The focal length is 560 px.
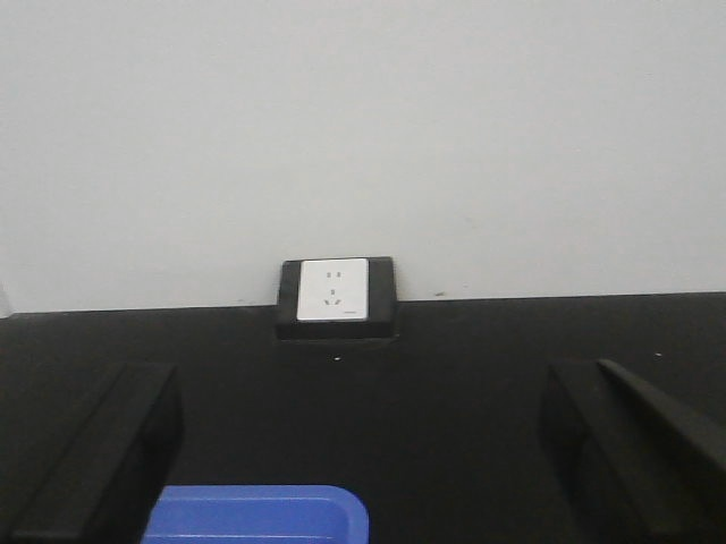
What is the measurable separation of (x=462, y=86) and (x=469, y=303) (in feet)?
0.882

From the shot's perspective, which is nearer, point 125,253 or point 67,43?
point 67,43

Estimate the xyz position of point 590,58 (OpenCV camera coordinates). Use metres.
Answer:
(0.240, -0.211, 0.605)

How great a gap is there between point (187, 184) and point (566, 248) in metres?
0.478

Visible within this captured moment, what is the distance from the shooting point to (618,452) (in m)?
0.085

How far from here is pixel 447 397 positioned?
22.19 inches

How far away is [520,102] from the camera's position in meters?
0.630

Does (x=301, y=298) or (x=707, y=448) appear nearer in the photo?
(x=707, y=448)

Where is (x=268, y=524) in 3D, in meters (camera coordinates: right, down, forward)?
(-0.073, 0.204, 0.428)

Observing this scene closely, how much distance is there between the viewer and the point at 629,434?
0.292 feet

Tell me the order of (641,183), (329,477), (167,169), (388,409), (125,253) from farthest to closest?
1. (125,253)
2. (167,169)
3. (641,183)
4. (388,409)
5. (329,477)

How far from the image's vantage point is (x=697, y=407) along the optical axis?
517mm

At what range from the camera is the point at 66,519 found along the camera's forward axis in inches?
2.82

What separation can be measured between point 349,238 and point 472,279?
6.54 inches

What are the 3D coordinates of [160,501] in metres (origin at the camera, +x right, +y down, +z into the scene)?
(-0.156, 0.188, 0.432)

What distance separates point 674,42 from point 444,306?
387 mm

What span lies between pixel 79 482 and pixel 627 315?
683mm

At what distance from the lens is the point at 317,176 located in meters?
0.688

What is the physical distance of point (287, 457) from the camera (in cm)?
50.7

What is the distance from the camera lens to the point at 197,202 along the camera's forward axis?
71.8 centimetres

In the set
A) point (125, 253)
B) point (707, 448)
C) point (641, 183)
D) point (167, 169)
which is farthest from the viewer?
point (125, 253)

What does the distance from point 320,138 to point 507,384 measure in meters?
0.349

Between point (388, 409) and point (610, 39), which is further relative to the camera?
point (610, 39)
